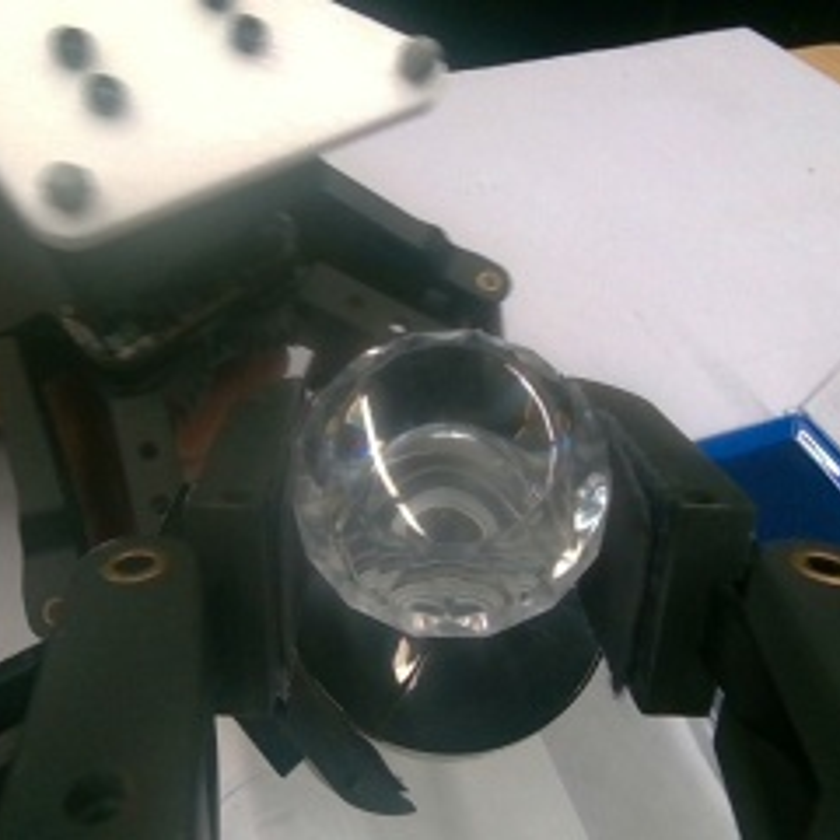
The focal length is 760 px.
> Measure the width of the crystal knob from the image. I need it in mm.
35
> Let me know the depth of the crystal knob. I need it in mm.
87
